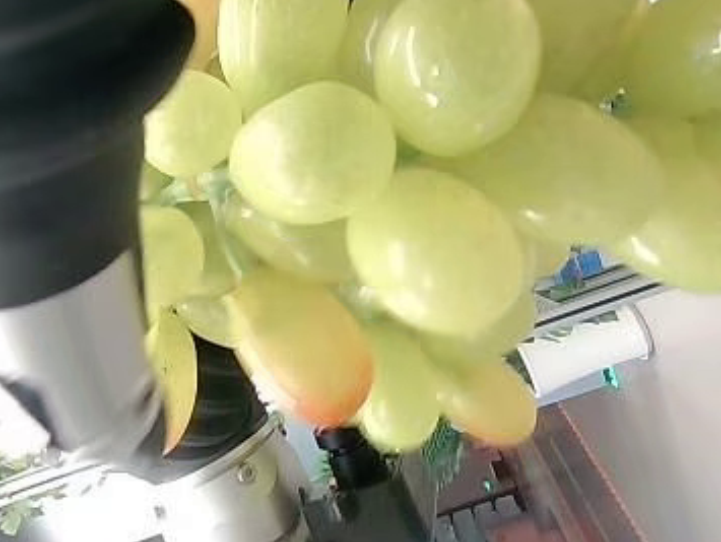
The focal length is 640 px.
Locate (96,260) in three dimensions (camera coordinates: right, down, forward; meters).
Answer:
(-0.031, -0.001, 0.073)

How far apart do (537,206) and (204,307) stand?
0.220 feet

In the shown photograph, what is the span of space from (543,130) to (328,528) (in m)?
0.185

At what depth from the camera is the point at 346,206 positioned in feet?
0.319

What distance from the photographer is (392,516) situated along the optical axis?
233mm

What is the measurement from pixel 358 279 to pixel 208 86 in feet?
0.145

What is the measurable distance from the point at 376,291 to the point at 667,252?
4.4 centimetres

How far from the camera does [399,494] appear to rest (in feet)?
0.763

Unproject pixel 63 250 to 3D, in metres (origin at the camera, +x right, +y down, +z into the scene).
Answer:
(-0.033, -0.002, 0.068)

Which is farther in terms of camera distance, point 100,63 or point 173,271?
point 173,271

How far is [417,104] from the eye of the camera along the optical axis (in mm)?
92

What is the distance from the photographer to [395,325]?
132 mm

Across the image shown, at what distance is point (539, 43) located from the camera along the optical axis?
3.61 inches

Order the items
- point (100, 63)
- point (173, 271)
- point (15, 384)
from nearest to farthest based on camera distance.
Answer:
point (100, 63), point (15, 384), point (173, 271)

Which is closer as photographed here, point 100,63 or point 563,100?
point 100,63

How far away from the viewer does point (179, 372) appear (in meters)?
0.173

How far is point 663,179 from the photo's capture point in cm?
10.1

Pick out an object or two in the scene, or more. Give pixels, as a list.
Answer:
- grapes [453, 169]
